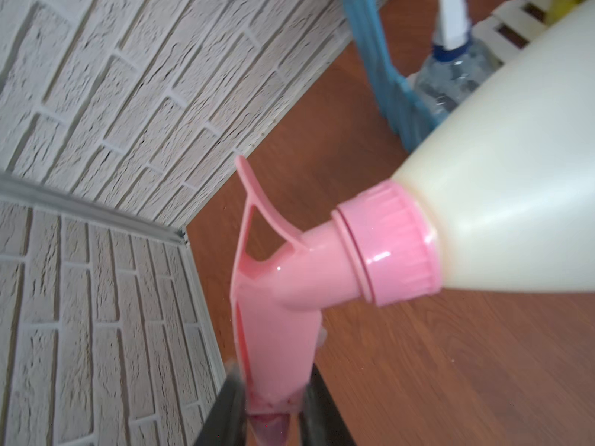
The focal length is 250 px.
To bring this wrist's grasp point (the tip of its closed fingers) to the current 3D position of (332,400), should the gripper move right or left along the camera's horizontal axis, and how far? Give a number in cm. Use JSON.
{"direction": "right", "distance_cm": 1.9}

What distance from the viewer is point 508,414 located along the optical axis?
0.921ft

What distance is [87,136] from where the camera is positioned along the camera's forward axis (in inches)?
17.27

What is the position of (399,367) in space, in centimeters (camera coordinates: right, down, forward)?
(13.2, 17.8, 33.7)

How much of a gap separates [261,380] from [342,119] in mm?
487

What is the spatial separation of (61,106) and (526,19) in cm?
70.3

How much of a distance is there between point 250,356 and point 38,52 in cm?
52.9

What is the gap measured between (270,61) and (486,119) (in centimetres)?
54.5

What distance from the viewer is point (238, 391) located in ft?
0.231

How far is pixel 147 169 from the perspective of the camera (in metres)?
0.536

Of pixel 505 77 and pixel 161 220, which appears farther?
pixel 161 220

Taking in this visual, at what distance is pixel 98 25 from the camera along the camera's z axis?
35.3 centimetres

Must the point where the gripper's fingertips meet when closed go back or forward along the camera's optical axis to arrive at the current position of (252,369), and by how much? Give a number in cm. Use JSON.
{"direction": "back", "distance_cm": 2.2}

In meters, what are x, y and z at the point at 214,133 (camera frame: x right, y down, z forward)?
(-0.190, -0.189, 0.558)

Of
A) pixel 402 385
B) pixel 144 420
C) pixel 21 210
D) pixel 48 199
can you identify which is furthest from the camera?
pixel 48 199

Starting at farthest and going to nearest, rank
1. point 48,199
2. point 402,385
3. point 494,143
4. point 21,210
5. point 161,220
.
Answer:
1. point 161,220
2. point 48,199
3. point 21,210
4. point 402,385
5. point 494,143

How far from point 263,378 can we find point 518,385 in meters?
0.344

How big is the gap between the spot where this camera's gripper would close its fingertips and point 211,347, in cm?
53.6

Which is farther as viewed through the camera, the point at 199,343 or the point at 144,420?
the point at 199,343

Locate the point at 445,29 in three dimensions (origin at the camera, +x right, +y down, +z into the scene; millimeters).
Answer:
(129, -160, 239)

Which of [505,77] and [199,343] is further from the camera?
[199,343]

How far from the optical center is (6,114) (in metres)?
0.364

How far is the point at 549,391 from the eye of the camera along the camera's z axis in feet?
0.896

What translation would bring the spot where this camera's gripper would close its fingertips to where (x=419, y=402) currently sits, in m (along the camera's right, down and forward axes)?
(0.157, 0.155, 0.224)

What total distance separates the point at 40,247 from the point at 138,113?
0.282 meters

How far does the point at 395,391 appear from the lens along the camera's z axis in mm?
331

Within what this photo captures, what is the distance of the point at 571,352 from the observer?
0.274m
